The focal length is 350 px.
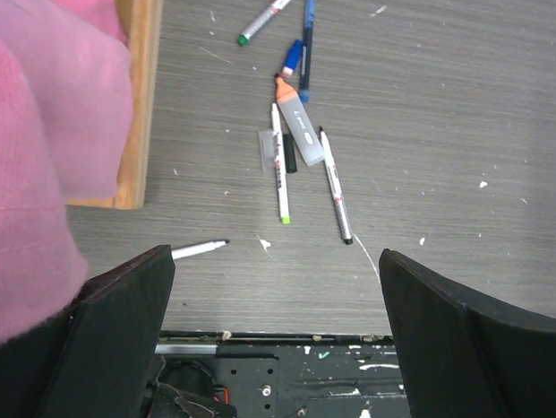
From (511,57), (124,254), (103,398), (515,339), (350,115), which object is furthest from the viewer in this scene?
(511,57)

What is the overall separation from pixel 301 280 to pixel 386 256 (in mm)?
261

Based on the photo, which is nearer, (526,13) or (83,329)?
(83,329)

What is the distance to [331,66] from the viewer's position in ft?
1.278

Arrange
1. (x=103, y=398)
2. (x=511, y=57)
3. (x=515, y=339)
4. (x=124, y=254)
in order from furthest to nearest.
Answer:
(x=511, y=57) > (x=124, y=254) > (x=103, y=398) > (x=515, y=339)

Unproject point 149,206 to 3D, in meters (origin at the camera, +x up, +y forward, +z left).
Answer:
(0.002, 0.363, 0.132)

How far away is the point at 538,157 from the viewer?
44.1 cm

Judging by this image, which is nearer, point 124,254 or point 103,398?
point 103,398

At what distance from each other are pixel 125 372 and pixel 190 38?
0.346 meters

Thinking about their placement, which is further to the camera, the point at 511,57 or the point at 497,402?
the point at 511,57

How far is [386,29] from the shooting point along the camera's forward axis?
399mm

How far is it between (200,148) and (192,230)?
0.281ft

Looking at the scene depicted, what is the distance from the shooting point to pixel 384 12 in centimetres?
39.8

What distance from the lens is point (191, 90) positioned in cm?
36.5

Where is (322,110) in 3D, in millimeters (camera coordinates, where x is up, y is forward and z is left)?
(109, 390, -50)

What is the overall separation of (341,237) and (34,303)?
35.0 centimetres

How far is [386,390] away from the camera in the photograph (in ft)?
1.365

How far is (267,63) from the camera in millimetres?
377

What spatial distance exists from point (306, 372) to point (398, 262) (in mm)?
320

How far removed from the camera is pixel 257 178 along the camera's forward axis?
0.381m

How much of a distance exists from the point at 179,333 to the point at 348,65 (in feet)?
1.138

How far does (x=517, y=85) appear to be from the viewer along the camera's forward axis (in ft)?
1.416

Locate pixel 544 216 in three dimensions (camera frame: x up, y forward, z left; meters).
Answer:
(-0.010, 0.447, -0.346)
